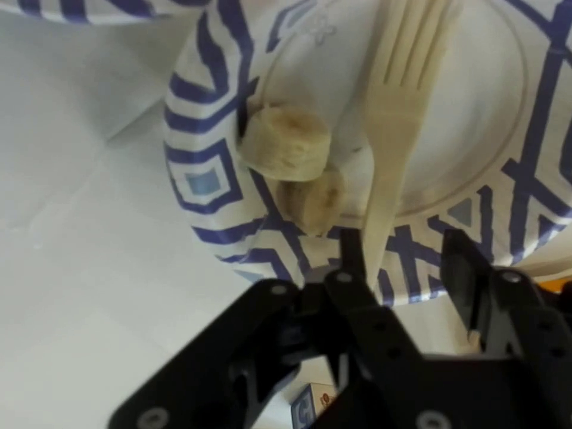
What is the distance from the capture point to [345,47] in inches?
5.73

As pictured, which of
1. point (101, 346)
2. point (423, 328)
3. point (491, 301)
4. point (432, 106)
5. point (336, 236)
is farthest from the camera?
point (423, 328)

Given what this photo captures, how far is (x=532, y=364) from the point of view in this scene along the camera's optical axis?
0.267ft

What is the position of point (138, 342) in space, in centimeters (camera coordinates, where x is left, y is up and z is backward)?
(7.6, -6.7, -23.4)

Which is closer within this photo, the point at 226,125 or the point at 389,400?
the point at 389,400

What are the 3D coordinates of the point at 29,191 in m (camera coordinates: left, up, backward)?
(0.095, 0.009, -0.172)

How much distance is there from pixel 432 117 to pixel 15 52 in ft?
0.466

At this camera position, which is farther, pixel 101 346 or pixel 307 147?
pixel 101 346

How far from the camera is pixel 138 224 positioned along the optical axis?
18.7cm

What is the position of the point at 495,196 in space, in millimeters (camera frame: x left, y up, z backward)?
(-87, 8, -176)

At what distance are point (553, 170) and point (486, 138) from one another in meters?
0.029

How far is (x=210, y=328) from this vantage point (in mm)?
104

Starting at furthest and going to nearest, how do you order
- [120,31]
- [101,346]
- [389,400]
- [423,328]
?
[423,328]
[101,346]
[120,31]
[389,400]

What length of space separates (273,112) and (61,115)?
72 millimetres

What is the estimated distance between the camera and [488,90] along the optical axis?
0.161 metres

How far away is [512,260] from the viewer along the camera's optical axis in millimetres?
170

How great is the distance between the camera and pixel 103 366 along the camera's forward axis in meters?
0.243

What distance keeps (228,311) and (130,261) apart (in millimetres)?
104

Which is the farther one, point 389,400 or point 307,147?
point 307,147

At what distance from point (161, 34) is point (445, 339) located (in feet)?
0.765

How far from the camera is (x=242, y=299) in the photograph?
116mm

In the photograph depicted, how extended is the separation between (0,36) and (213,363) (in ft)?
0.388

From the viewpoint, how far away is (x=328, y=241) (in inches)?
7.34
